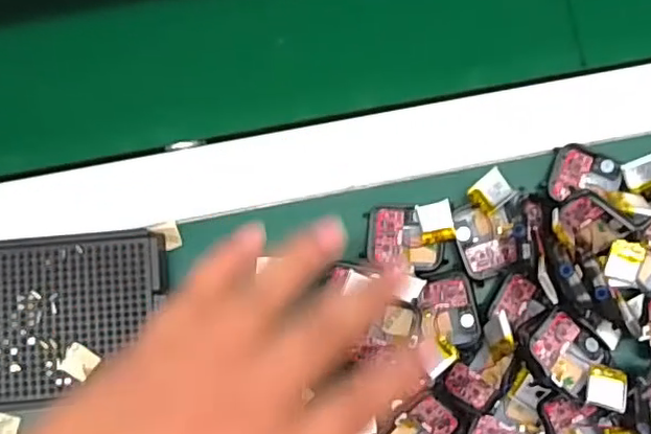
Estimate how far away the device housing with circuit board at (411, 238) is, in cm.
34.9
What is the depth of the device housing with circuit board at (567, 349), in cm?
32.4
